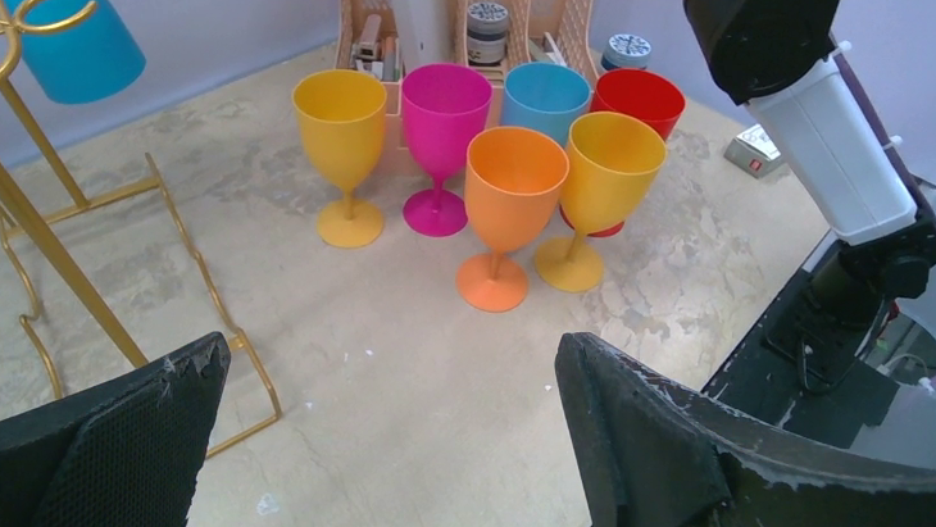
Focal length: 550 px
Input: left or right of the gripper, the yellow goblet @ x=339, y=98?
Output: left
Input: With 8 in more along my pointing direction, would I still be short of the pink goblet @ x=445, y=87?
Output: yes
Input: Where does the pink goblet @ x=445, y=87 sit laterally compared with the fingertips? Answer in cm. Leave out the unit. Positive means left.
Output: -2.1
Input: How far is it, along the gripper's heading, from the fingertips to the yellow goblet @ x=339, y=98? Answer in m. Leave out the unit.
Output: 0.381
